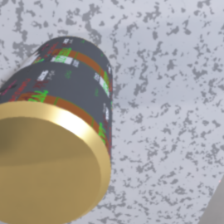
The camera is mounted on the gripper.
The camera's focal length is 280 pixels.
The can: how do the jaws need to move on all three axes to get there? Answer in a sentence. Answer: The fingertips will meet the can after a gripper-frame move of 30 millimetres left, 3 millimetres up and 10 millimetres forward.
